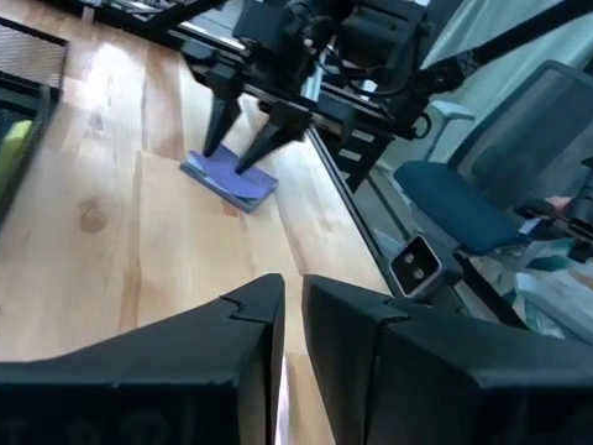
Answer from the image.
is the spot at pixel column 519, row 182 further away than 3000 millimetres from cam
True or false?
false
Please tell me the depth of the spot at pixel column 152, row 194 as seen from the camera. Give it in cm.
30.3 centimetres
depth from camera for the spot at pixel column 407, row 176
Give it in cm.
170.0 centimetres
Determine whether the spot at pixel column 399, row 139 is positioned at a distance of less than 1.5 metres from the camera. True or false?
true
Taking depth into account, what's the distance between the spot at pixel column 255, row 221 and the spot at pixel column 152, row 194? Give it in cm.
8.8 centimetres
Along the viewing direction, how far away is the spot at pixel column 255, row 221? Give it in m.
0.342 metres
